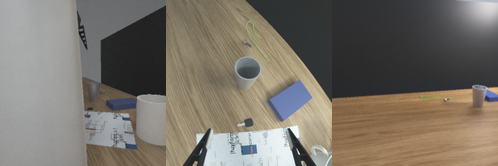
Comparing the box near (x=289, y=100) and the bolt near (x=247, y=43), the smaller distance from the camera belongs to the box.
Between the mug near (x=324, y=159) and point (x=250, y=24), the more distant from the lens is point (x=250, y=24).
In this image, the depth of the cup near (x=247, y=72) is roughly 0.396 m.
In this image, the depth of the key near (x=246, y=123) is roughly 0.362 m.
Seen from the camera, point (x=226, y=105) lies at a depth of 0.378 m.
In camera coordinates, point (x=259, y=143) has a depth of 0.347 m.
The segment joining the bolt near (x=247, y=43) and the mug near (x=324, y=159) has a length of 0.436 m.
